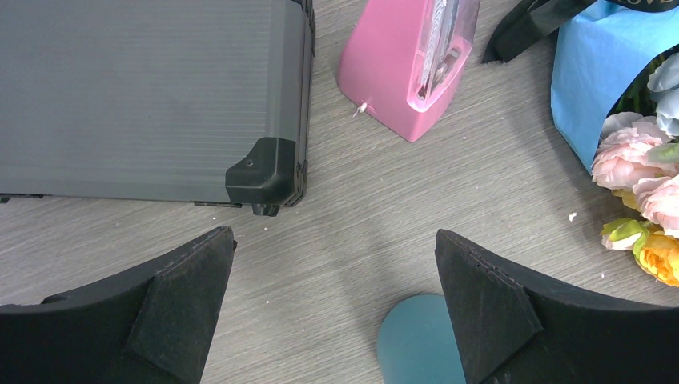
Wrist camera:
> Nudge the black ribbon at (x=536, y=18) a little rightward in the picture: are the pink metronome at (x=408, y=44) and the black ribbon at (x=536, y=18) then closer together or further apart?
Further apart
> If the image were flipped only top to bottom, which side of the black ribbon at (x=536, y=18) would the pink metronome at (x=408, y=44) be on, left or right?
Left
